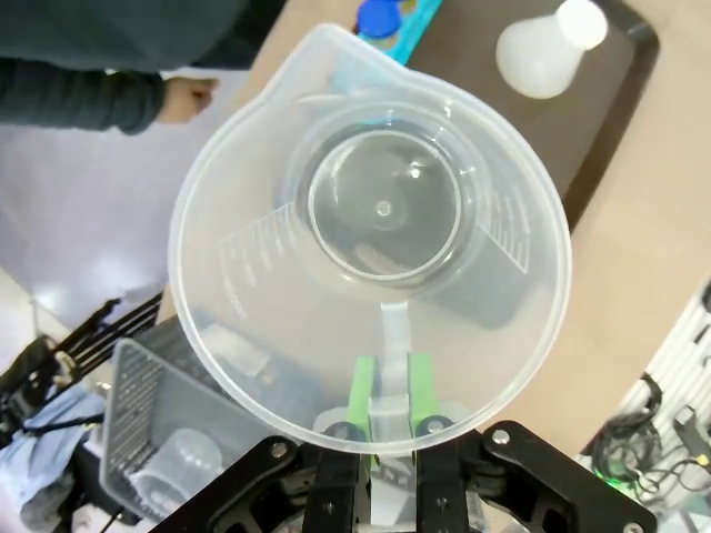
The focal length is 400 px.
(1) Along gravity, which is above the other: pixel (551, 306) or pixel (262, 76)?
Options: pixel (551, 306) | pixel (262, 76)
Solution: pixel (551, 306)
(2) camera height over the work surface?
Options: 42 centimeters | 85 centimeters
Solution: 42 centimeters
